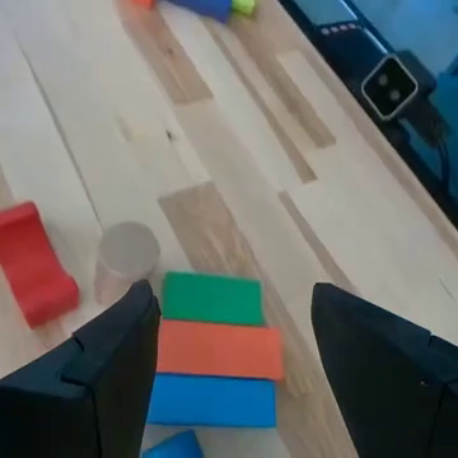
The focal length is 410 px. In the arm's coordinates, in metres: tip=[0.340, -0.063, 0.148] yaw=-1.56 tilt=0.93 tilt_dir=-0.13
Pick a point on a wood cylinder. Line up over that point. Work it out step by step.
Wood cylinder: at (126, 258)
Going straight down, the gripper lands at: (173, 398)
Error right in the image ~ -0.031 m
Error up in the image ~ 0.052 m
Image right, in the arm's axes = (cos(yaw), sin(yaw)) = (cos(-1.56), sin(-1.56)) = (0.011, -1.000)
Image up, in the arm's axes = (-sin(yaw), cos(yaw)) = (1.000, 0.011)
Move = error right * image right + error up * image up = -0.031 * (0.011, -1.000) + 0.052 * (1.000, 0.011) = (0.052, 0.032) m
Target = tip + move = (0.340, -0.063) + (0.052, 0.032) = (0.392, -0.031) m
Length of the move = sqrt(0.052**2 + 0.032**2) = 0.061 m
Lined up before the move (within 0.02 m)? 0.061 >= 0.02, so no
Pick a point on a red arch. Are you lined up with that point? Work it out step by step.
Red arch: at (28, 260)
Going straight down, the gripper lands at: (173, 398)
Error right in the image ~ -0.086 m
Error up in the image ~ 0.069 m
Image right, in the arm's axes = (cos(yaw), sin(yaw)) = (cos(-1.56), sin(-1.56)) = (0.011, -1.000)
Image up, in the arm's axes = (-sin(yaw), cos(yaw)) = (1.000, 0.011)
Move = error right * image right + error up * image up = -0.086 * (0.011, -1.000) + 0.069 * (1.000, 0.011) = (0.068, 0.087) m
Target = tip + move = (0.340, -0.063) + (0.068, 0.087) = (0.408, 0.024) m
Length of the move = sqrt(0.068**2 + 0.087**2) = 0.110 m
Lined up (within 0.02 m)? 0.110 >= 0.02, so no
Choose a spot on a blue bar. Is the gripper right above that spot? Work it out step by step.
Blue bar: at (213, 400)
Going straight down, the gripper lands at: (173, 398)
Error right in the image ~ 0.021 m
Error up in the image ~ 0.000 m
Image right, in the arm's axes = (cos(yaw), sin(yaw)) = (cos(-1.56), sin(-1.56)) = (0.011, -1.000)
Image up, in the arm's axes = (-sin(yaw), cos(yaw)) = (1.000, 0.011)
Move = error right * image right + error up * image up = 0.021 * (0.011, -1.000) + 0.000 * (1.000, 0.011) = (0.000, -0.021) m
Target = tip + move = (0.340, -0.063) + (0.000, -0.021) = (0.340, -0.084) m
Length of the move = sqrt(0.000**2 + (-0.021)**2) = 0.021 m
Lined up (within 0.02 m)? 0.021 >= 0.02, so no
